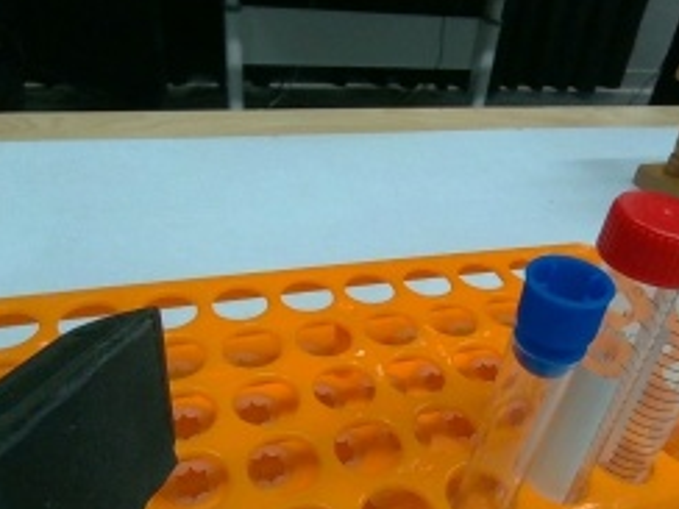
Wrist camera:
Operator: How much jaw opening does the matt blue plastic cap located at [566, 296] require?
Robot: 1.4 centimeters.
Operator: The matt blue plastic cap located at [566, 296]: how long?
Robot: 2.2 centimeters.
